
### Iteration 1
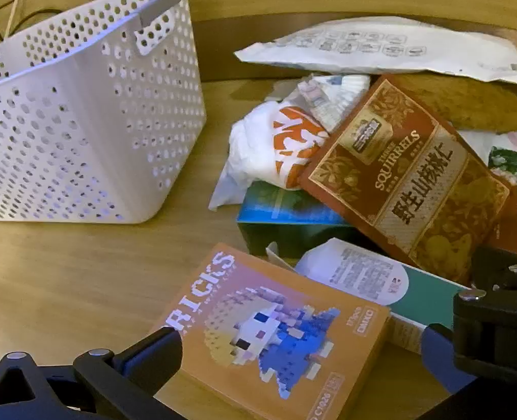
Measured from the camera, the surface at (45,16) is 45.8 cm away.
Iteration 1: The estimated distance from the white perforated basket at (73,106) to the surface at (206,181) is 15.2 cm.
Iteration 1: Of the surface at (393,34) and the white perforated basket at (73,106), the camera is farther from the surface at (393,34).

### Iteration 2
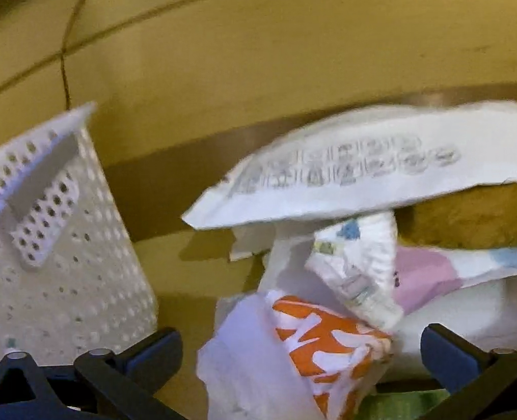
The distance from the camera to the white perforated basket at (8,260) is 12.4 cm.
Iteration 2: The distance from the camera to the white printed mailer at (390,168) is 19.5 cm.
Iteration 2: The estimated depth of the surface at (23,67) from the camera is 28.5 cm.
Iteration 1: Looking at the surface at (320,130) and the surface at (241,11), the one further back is the surface at (241,11).
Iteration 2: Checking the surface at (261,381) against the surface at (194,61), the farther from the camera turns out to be the surface at (194,61).
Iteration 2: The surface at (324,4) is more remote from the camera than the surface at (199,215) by 5.2 cm.
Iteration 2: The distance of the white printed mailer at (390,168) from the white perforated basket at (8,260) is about 18.8 cm.
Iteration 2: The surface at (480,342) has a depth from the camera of 14.9 cm.
